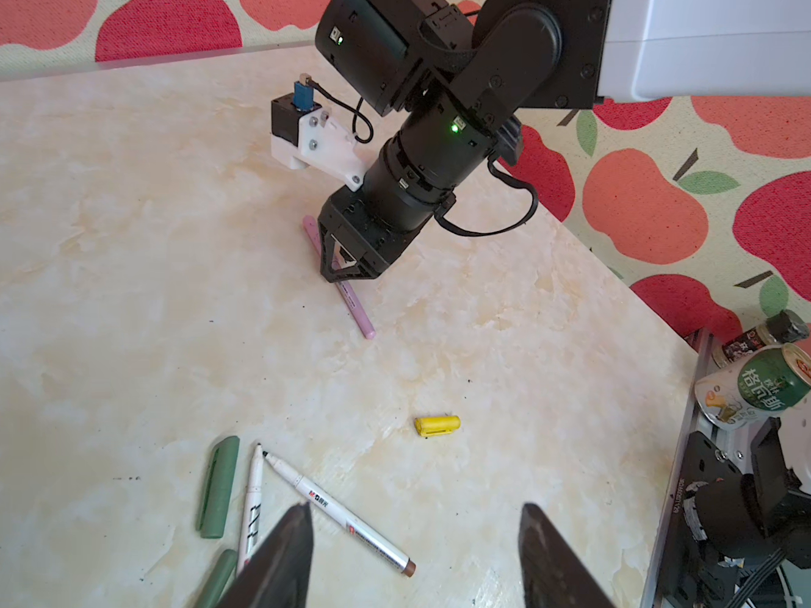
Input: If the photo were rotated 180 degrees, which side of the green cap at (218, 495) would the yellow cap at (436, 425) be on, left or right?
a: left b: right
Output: a
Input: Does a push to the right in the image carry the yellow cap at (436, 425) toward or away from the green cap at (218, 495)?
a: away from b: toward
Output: a
